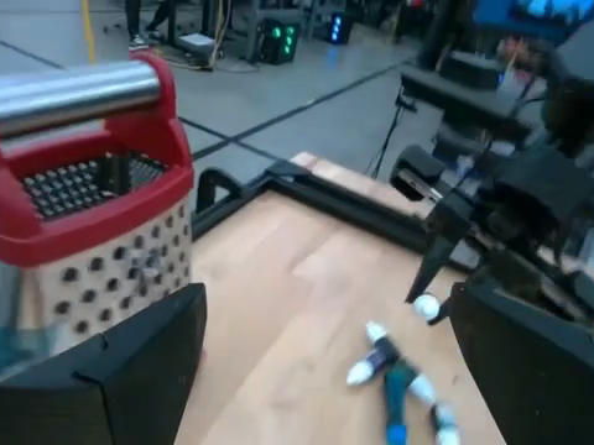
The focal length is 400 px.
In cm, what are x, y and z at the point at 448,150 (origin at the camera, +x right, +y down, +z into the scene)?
(121.2, -58.0, 323.1)

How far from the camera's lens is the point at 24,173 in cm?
22.0

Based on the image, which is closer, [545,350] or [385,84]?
[545,350]

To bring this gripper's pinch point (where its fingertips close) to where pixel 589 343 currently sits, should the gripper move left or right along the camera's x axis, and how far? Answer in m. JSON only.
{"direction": "right", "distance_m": 0.044}

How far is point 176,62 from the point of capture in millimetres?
4000

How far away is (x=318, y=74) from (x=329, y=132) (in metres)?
1.799

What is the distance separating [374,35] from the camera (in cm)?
616.5

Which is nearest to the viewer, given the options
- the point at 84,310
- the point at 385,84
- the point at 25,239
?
the point at 25,239

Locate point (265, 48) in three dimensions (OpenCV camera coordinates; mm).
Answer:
(-372, -2029, 4681)

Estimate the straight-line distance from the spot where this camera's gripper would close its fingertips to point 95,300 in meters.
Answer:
0.144

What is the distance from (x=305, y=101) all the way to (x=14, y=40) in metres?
2.622

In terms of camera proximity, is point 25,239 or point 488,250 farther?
point 488,250

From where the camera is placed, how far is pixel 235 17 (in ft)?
15.189

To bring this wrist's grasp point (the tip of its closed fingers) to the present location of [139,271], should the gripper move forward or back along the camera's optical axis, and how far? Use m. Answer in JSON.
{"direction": "forward", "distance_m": 0.108}

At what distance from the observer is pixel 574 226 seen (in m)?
0.245

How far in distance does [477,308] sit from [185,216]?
0.191 meters

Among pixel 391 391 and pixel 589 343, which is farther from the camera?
pixel 391 391

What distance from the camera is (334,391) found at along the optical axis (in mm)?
368

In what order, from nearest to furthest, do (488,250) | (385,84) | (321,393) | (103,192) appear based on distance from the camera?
(103,192) → (488,250) → (321,393) → (385,84)

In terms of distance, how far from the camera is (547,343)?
0.072 metres

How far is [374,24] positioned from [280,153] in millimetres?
4232

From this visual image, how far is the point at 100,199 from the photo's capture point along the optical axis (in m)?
0.277

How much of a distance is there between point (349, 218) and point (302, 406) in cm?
31.8

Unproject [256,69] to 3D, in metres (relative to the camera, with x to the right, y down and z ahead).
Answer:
(-0.443, -1.671, 4.387)

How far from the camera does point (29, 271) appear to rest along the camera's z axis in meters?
0.170

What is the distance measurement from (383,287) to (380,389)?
0.493ft

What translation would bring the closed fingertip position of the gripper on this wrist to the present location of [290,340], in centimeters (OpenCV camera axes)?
(-1.5, 9.9, 29.5)
